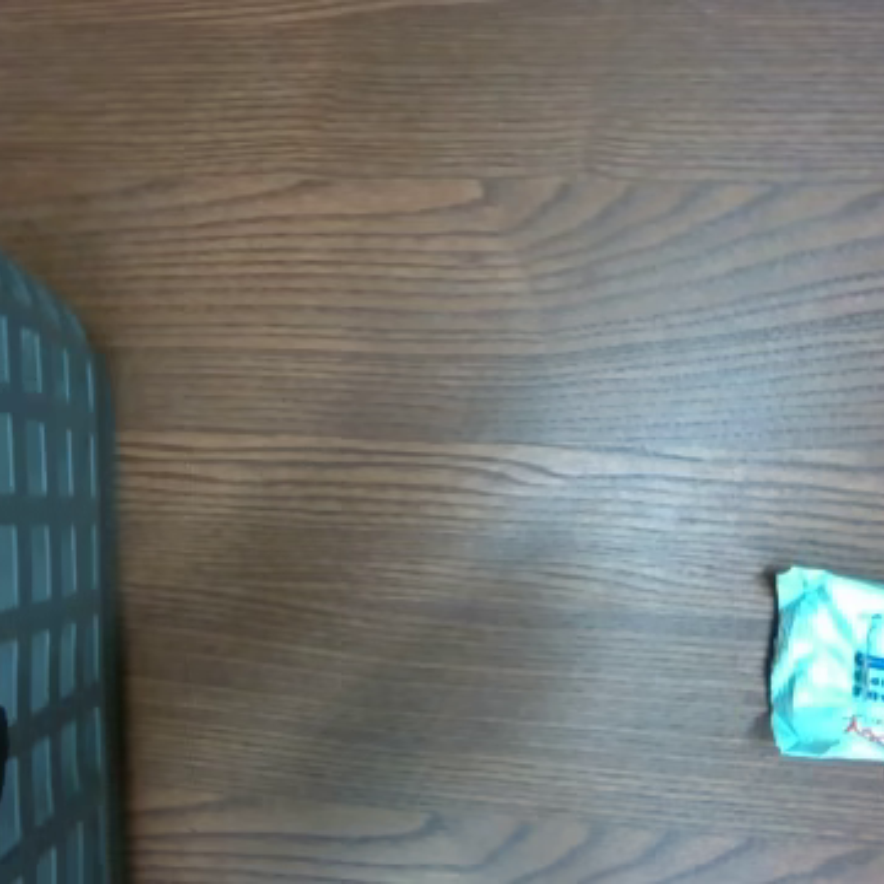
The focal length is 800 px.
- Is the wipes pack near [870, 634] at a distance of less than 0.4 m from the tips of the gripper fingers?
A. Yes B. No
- A. Yes
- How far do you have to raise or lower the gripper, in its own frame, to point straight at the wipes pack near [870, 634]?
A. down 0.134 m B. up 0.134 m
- A. down 0.134 m
